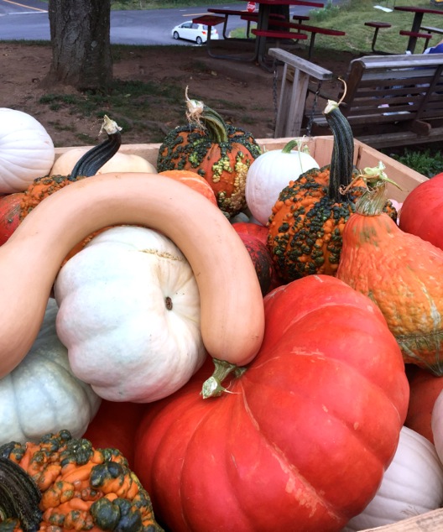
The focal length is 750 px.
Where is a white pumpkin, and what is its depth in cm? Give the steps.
Location: (130, 315)
Edges: (113, 227), (147, 400)
Span in the image = √((147 - 113)² + (400 - 227)²) = 176 px
Real span ≈ 21.5 cm
Distance = focal length × real span / span in the image = 750 × 21.5 / 176 = 91.6 cm
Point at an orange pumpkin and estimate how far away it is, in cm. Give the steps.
Location: (192, 182)
Edges: (164, 170), (215, 195)
Span in the image = √((215 - 164)² + (195 - 170)²) = 57 px
Real span ≈ 9.6 cm
Distance = focal length × real span / span in the image = 750 × 9.6 / 57 = 126.3 cm
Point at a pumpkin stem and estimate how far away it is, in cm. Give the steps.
Location: (340, 151)
Edges: (336, 101), (341, 201)
Span in the image = √((341 - 336)² + (201 - 101)²) = 100 px
Real span ≈ 15.2 cm
Distance = focal length × real span / span in the image = 750 × 15.2 / 100 = 114.0 cm
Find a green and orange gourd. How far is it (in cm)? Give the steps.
Location: (316, 210)
Edges: (286, 282), (348, 122)
Span in the image = √((348 - 286)² + (282 - 122)²) = 172 px
Real span ≈ 26.4 cm
Distance = focal length × real span / span in the image = 750 × 26.4 / 172 = 115.1 cm
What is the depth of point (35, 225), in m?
0.942
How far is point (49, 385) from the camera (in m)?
0.926
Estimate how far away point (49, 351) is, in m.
0.955
